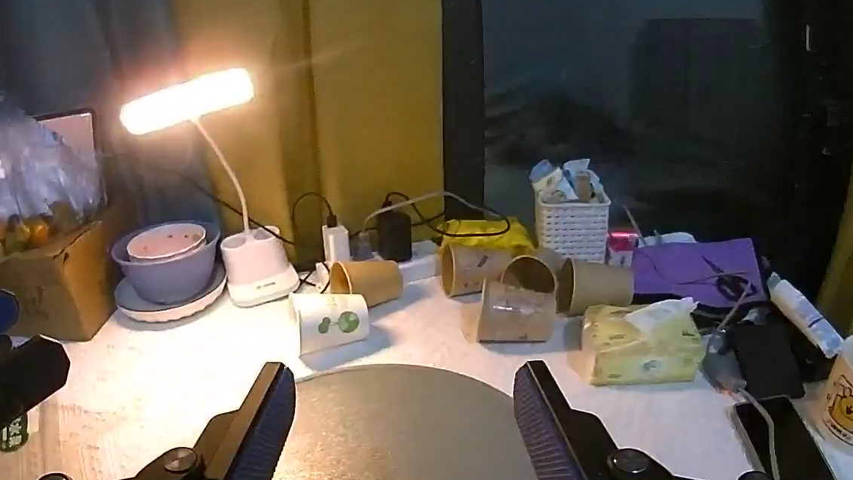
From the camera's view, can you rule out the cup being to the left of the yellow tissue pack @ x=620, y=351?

no

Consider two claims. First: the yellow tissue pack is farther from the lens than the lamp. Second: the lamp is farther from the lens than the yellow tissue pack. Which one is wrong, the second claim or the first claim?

the first claim

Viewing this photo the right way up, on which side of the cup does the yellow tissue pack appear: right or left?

right

